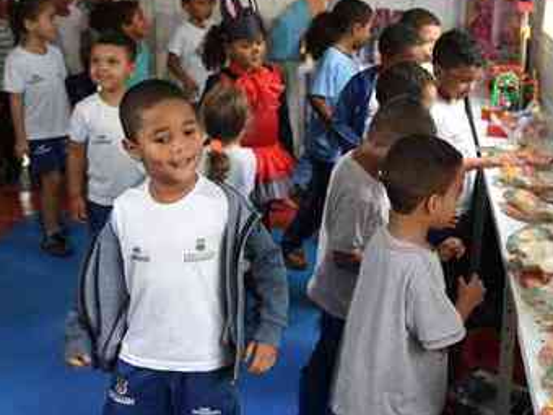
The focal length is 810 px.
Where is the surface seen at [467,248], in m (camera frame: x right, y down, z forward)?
(0.86, 0.18, 3.56)

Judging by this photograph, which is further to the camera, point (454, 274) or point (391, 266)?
point (454, 274)

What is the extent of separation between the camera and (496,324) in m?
3.35

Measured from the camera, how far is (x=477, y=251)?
349 centimetres

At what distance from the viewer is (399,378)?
200 cm

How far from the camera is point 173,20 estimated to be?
5856mm

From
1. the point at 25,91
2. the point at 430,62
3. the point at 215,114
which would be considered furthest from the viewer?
the point at 25,91

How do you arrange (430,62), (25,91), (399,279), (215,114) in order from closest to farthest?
(399,279) < (215,114) < (430,62) < (25,91)

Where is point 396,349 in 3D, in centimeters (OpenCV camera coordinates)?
(29, 35, 197)

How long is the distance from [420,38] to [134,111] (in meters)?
1.62

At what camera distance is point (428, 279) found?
193 centimetres

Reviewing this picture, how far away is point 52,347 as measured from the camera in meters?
3.53

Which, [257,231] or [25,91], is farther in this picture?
[25,91]

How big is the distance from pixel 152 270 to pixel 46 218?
8.27 feet

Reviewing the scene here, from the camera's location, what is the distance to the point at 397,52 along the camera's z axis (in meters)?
3.31

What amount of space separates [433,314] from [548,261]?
52 centimetres

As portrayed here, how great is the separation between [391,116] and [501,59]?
274 centimetres

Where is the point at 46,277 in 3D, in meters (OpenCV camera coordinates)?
(-1.16, 0.35, 4.21)

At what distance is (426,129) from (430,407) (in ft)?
2.58

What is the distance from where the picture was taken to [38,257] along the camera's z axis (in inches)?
175

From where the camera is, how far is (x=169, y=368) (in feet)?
7.31

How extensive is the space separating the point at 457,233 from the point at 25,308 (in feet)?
6.65

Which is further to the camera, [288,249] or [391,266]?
[288,249]
